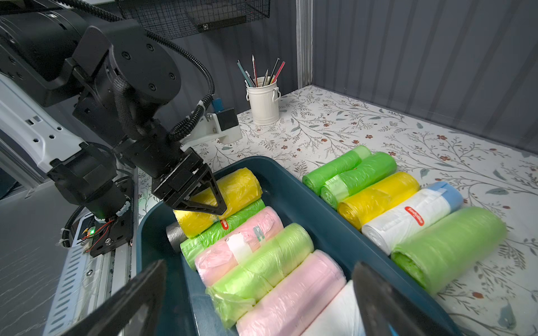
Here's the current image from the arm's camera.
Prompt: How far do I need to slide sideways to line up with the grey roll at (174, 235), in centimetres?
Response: Approximately 13.9 centimetres to the left.

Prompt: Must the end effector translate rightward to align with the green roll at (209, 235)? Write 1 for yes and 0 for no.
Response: 0

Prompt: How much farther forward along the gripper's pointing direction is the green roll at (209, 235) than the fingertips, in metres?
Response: I'd say 0.148 metres.

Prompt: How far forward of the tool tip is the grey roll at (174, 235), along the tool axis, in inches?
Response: Roughly 6.2 inches ahead of the tips.

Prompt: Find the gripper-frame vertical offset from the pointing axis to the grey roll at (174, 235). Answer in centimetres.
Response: The up/down offset of the grey roll at (174, 235) from the tool axis, in the tool frame, is 14.0 centimetres down.

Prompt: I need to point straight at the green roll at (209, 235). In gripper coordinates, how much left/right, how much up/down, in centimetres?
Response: It's 7.9 centimetres to the left and 12.9 centimetres down in the gripper's frame.

